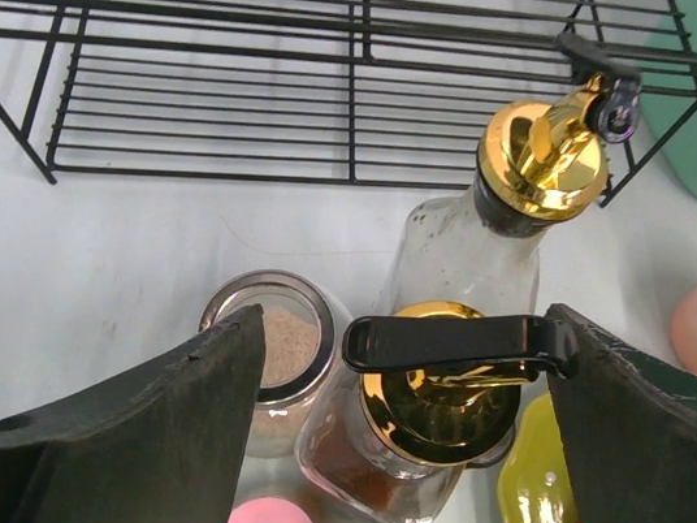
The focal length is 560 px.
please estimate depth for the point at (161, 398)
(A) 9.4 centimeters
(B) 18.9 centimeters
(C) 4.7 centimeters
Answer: A
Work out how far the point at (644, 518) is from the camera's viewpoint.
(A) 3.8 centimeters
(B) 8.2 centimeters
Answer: B
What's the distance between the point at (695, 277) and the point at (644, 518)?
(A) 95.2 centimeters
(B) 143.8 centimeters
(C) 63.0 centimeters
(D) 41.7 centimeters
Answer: D
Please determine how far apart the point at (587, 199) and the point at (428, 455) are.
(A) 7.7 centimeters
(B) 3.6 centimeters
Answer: A
